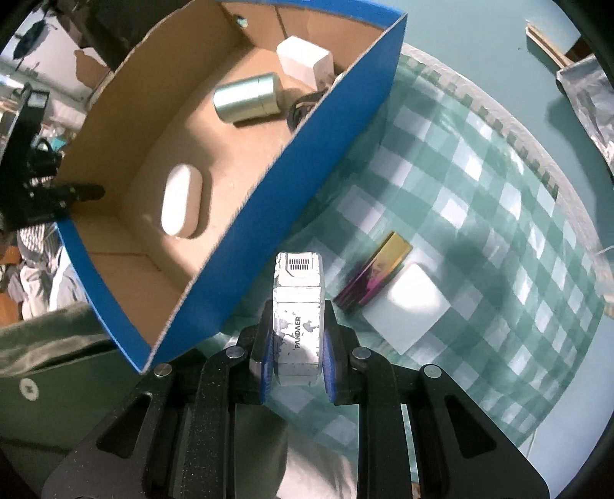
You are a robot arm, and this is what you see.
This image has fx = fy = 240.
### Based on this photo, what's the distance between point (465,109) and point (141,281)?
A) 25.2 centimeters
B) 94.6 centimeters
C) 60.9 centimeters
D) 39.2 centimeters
D

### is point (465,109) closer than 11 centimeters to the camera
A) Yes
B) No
B

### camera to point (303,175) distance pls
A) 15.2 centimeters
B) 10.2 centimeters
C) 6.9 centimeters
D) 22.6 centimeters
A

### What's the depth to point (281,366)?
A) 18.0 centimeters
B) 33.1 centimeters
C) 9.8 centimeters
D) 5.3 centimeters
C

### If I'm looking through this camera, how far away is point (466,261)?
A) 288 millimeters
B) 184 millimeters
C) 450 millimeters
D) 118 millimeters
B

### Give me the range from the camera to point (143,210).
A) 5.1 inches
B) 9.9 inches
B

